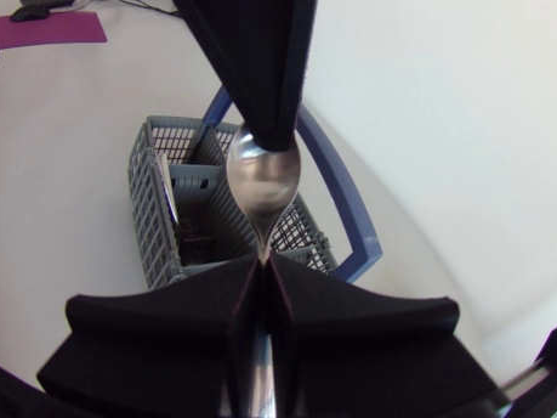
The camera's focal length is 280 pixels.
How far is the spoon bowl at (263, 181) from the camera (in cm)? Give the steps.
Real size ~ 2.5 cm
Edges: (228, 183), (291, 202)
Size in pixels = sqrt((291 - 228)**2 + (202 - 183)**2) = 66 px
Depth = focal length * real size / size in pixels = 280 * 2.5 / 66 = 10.6 cm
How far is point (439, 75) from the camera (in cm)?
57.6
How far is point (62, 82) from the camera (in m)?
0.38
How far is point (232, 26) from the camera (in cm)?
7.9
